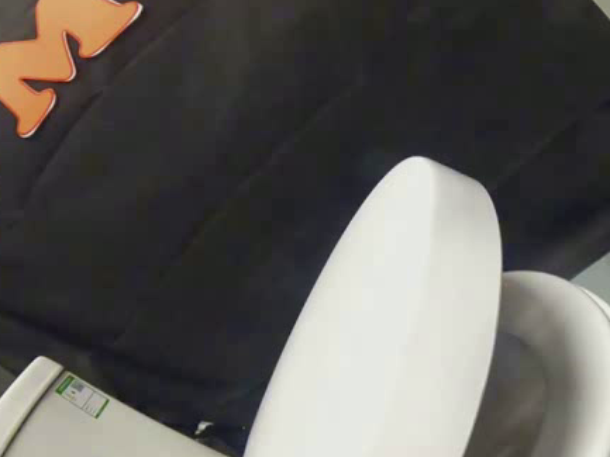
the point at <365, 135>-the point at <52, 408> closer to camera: point at <52, 408>
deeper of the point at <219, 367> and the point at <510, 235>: point at <219, 367>
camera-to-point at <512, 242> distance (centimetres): 97.2
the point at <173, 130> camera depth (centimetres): 93.4
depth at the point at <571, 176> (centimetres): 90.4
